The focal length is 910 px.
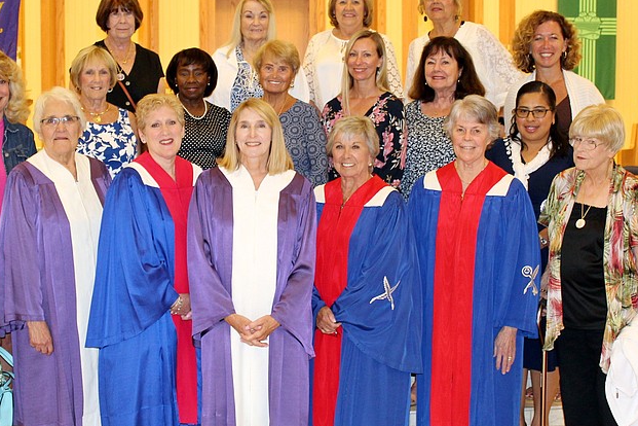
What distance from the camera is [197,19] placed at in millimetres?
11154

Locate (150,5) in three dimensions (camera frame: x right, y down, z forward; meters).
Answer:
(-2.04, -2.51, 10.99)

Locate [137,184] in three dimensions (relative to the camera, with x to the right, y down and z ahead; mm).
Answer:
(-711, -110, 3543)

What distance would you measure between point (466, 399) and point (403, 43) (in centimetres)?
780

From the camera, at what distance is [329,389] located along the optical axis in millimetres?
3717

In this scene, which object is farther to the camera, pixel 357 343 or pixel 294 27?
pixel 294 27

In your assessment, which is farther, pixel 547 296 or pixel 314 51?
pixel 314 51

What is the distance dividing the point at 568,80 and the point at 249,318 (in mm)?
2193

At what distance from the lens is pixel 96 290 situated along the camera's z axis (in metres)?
3.57

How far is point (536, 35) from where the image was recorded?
4.70m

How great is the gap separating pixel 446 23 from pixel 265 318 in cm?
235

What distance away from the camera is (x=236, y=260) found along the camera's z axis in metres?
3.53

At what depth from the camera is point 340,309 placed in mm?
3616

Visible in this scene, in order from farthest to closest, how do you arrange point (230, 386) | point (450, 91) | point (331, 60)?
1. point (331, 60)
2. point (450, 91)
3. point (230, 386)

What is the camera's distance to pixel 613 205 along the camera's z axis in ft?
11.7

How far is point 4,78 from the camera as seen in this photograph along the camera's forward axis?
396 cm

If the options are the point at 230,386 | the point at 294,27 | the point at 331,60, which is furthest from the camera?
the point at 294,27

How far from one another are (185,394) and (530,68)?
2.48 metres

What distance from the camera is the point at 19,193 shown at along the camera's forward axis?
11.6 ft

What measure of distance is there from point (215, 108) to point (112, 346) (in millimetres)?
1388

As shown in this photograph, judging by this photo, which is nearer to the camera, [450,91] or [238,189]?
[238,189]

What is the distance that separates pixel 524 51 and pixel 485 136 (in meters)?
1.24

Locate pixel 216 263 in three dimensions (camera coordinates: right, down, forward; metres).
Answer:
(-0.40, 0.20, 3.52)
